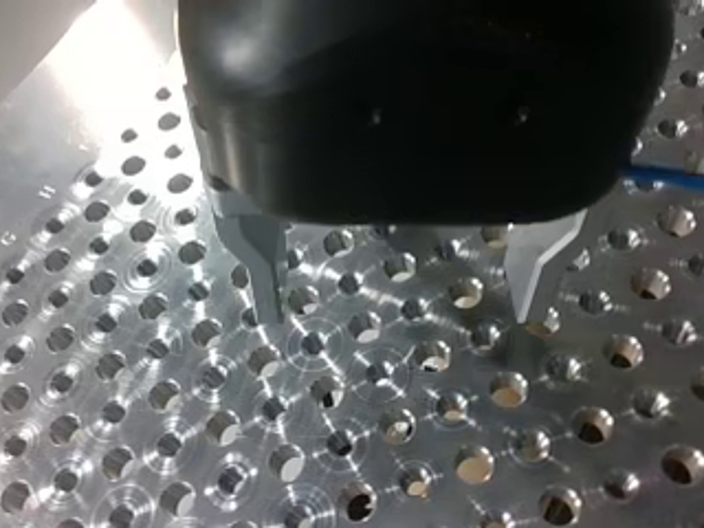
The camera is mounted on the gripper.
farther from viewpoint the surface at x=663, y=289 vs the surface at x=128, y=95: the surface at x=128, y=95
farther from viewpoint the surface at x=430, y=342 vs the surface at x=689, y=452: the surface at x=430, y=342
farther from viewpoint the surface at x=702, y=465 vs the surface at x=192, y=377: the surface at x=192, y=377
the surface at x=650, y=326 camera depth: 16.2 centimetres
